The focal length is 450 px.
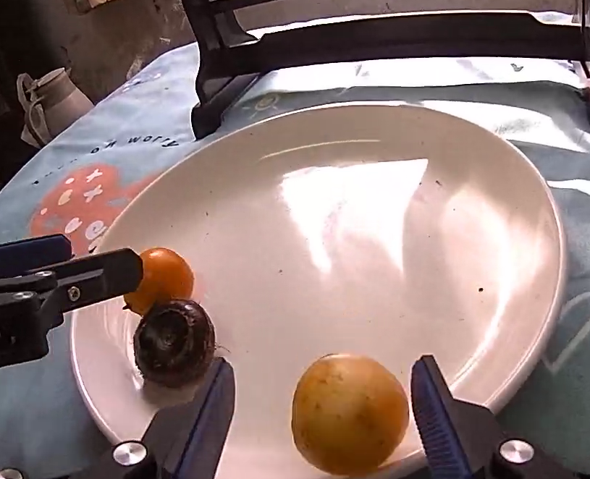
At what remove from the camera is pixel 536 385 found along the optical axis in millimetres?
156

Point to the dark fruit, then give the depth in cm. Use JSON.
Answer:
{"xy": [174, 344], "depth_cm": 19.3}

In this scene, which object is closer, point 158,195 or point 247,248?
point 247,248

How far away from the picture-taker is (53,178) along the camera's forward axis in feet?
1.344

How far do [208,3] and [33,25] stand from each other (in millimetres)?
1313

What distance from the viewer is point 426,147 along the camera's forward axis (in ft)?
0.874

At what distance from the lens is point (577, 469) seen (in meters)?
0.124

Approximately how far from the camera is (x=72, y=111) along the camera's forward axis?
899 millimetres

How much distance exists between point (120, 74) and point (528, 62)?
1.301m

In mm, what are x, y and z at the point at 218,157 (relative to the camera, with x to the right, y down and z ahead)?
(-54, -58, 309)

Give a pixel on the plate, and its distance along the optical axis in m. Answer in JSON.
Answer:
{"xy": [347, 232], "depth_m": 0.247}

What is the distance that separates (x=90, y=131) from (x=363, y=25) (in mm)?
334

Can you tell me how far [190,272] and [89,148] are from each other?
28.6 cm

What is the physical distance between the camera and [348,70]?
41.3 centimetres

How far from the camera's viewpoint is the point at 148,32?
1.162 m

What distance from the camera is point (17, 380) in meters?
0.238

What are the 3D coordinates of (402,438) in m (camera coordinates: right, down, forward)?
(0.032, 0.061, 0.124)

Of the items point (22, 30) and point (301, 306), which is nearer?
point (301, 306)

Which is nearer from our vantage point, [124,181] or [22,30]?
[124,181]

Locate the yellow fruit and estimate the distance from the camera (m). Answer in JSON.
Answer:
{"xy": [348, 413], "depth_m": 0.118}
